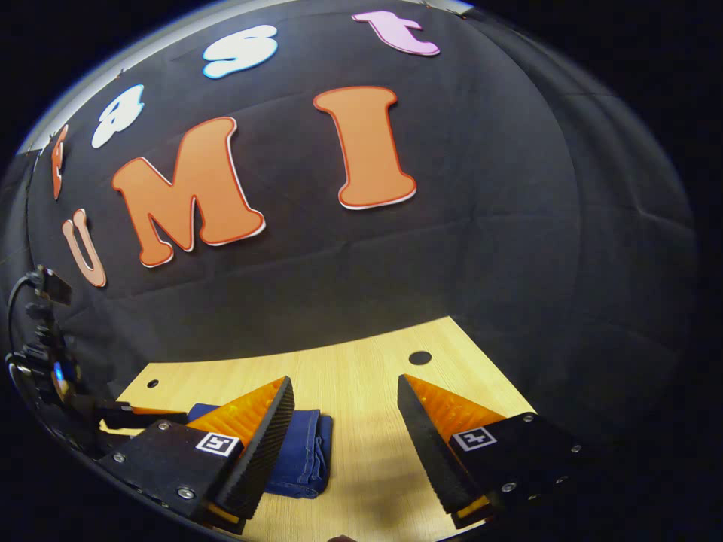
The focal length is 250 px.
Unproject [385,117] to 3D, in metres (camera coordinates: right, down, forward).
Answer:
(0.055, -0.330, 0.367)

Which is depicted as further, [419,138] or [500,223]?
[500,223]

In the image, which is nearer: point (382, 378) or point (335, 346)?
point (382, 378)

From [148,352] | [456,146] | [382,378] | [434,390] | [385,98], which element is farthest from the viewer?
[148,352]

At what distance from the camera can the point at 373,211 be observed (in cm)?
45.4

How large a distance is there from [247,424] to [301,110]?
0.493m

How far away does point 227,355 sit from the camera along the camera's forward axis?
59.2 cm

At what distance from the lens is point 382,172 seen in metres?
0.417

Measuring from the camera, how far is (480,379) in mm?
401

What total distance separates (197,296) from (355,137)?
20.85 inches

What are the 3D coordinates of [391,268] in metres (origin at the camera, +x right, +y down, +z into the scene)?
(0.065, -0.007, 0.524)

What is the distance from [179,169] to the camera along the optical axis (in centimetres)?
33.5

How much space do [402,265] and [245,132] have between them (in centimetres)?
44.9

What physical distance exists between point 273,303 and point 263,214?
236mm

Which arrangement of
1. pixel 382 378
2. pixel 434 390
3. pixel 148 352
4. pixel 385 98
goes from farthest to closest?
pixel 148 352
pixel 382 378
pixel 385 98
pixel 434 390

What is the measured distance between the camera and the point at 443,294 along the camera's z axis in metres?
0.592

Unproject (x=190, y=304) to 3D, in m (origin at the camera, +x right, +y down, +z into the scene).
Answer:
(-0.423, 0.093, 0.485)

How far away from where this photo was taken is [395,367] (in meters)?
0.498

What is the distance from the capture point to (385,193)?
0.439 meters

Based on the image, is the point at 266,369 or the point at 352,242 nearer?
the point at 352,242

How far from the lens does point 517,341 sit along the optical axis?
1.912ft

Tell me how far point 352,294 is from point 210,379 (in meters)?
0.500

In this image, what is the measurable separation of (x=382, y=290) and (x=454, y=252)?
0.197 meters
